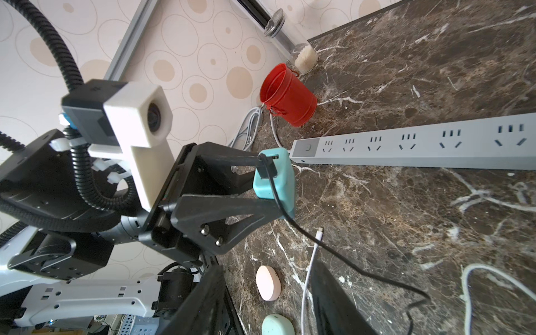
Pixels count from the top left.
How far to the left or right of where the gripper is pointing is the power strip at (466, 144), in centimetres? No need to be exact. right by 22
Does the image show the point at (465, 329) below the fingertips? yes
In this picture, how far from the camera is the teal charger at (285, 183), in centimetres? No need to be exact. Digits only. 14
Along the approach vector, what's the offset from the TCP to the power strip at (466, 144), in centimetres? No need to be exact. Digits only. 13
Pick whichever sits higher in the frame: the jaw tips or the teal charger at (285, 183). the teal charger at (285, 183)
